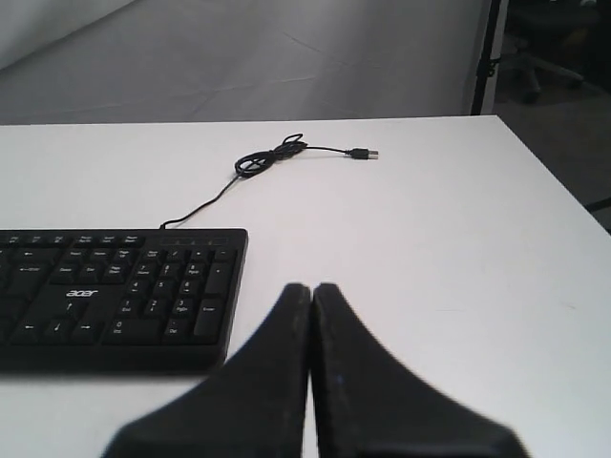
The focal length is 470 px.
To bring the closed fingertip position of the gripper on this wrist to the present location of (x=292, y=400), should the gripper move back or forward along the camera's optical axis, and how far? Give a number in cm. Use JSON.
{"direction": "back", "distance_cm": 5.6}

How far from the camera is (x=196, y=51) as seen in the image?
0.99m

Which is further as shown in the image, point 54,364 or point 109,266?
point 109,266

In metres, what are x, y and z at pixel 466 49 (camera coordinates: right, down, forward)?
(0.349, -0.346, 1.022)

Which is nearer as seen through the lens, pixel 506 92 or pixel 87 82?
pixel 87 82

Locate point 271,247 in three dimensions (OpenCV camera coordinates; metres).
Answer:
(-0.029, 0.033, 0.409)

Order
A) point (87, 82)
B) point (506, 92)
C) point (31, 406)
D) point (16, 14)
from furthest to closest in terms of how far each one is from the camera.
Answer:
point (506, 92), point (87, 82), point (16, 14), point (31, 406)

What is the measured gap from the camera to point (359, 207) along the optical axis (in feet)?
1.51

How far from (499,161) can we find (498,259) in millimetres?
179

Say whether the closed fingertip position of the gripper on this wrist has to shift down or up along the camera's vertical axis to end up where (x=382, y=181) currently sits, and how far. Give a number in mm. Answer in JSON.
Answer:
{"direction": "up", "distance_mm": 63}

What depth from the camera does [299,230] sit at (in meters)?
0.43

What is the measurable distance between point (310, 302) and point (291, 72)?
3.186ft

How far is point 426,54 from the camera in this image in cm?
101.9

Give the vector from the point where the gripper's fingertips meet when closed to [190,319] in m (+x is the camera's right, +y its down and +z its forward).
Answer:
(-0.076, 0.038, 0.190)

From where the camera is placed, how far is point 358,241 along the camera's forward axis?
415 millimetres

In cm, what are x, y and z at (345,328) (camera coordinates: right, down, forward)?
(0.8, 2.3, 9.0)

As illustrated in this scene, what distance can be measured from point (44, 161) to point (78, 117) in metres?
0.55

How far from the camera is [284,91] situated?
1039mm

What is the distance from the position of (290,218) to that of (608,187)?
1.96 metres

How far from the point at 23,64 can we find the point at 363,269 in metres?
0.93

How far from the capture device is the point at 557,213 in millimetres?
447

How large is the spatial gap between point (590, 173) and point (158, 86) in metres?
1.85

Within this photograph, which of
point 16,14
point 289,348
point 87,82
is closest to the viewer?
point 289,348

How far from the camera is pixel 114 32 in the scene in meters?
0.96

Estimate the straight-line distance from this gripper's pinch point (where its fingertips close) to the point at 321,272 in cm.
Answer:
26.2

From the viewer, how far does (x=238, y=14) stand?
3.132 feet
